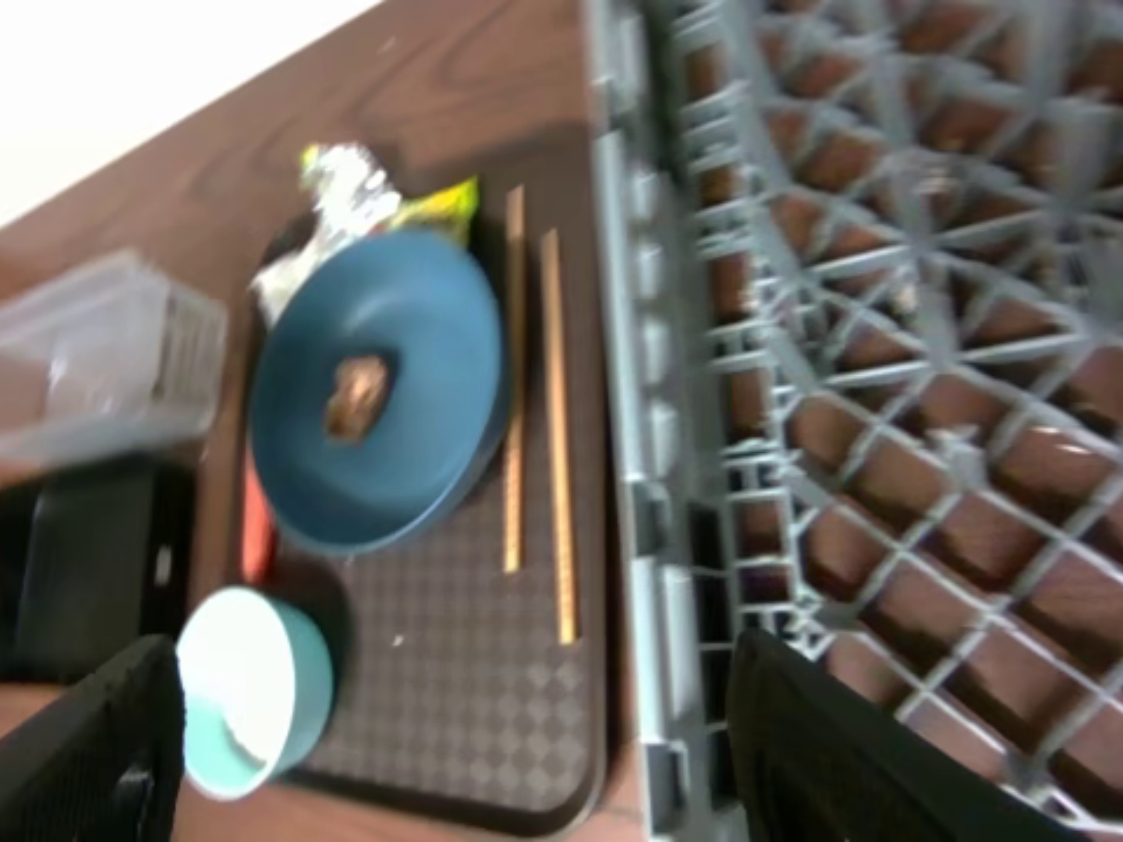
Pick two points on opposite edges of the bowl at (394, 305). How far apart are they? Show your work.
Real size ≈ 19.1 cm
Edges: (351, 247), (403, 537)
Size in the image = √((403 − 351)² + (537 − 247)²) = 295 px
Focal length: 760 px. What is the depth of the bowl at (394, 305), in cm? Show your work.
Distance = focal length × real size / size in the image = 760 × 19.1 / 295 = 49.2 cm
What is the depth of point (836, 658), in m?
0.320
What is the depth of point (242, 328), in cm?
62.8
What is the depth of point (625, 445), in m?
0.298
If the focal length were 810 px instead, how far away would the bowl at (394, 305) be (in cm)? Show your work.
Distance = focal length × real size / size in the image = 810 × 19.1 / 295 = 52.4 cm
